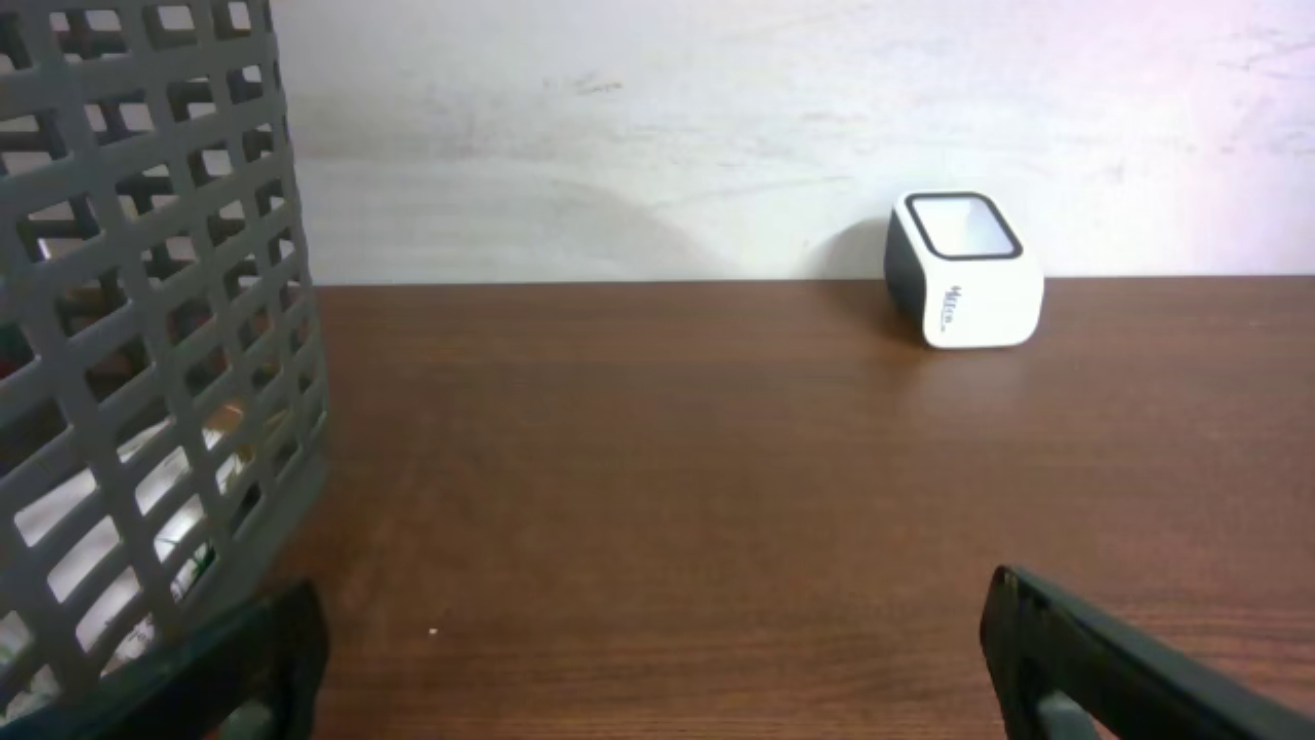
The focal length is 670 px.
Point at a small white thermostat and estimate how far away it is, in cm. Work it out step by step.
Pixel: (966, 280)
Edges: (886, 270), (1040, 270)
Size in the image = 1040 − 886 = 154 px
Physical size ≈ 12.1 cm
Depth = focal length × physical size ÷ size in the image = 670 × 12.1 ÷ 154 = 52.6 cm
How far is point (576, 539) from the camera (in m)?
0.340
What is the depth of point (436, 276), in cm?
63.3
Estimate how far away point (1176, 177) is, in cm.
58.5
